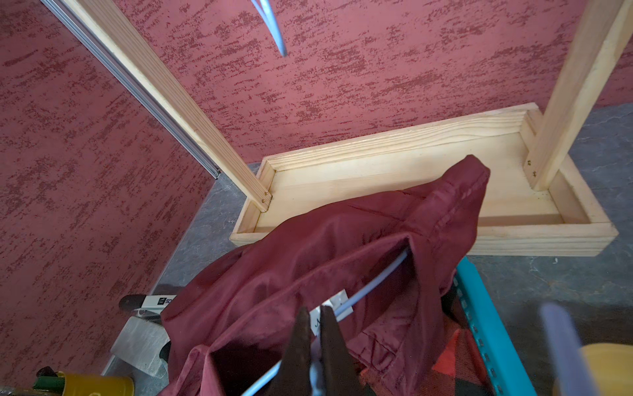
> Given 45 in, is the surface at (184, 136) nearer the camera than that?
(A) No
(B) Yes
(B)
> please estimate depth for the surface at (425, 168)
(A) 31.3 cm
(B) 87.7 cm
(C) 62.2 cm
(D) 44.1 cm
(D)
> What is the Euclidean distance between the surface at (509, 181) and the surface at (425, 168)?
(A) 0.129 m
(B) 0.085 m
(A)
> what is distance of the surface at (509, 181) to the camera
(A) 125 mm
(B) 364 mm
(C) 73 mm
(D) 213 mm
(B)
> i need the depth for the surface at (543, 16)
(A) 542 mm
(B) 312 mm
(B)
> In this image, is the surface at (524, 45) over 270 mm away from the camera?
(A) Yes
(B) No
(A)
